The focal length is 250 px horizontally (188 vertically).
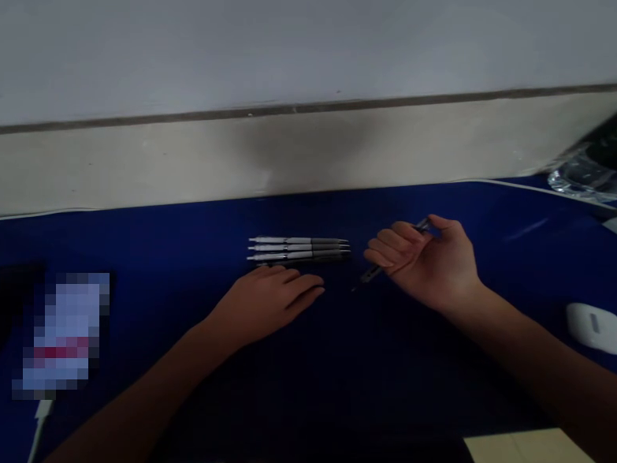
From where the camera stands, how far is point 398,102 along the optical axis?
30.2 centimetres

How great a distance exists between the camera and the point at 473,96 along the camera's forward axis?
1.005 feet

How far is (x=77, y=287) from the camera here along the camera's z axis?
1.098ft

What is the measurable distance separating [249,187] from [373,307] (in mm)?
300

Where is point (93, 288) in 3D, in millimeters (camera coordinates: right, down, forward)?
(-302, 104, 334)

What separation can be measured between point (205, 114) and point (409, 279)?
344 millimetres

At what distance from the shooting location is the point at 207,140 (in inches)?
13.39

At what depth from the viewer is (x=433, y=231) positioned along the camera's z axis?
29.2 cm

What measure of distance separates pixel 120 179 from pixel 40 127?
0.118 m

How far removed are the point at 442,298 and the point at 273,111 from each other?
1.074 feet

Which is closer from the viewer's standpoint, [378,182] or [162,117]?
[162,117]

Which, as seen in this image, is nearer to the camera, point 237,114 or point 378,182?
point 237,114

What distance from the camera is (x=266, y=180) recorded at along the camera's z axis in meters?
0.404

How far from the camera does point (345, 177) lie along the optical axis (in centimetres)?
42.0

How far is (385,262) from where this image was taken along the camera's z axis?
283 millimetres

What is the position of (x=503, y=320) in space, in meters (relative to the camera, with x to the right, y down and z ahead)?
(0.174, 0.104, 0.243)

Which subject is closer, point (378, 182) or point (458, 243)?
point (458, 243)

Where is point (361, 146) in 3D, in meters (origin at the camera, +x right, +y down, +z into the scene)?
(0.081, -0.175, 0.378)

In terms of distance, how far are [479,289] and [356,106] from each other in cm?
29.7

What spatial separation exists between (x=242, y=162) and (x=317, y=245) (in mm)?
208

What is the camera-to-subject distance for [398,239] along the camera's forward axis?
277mm
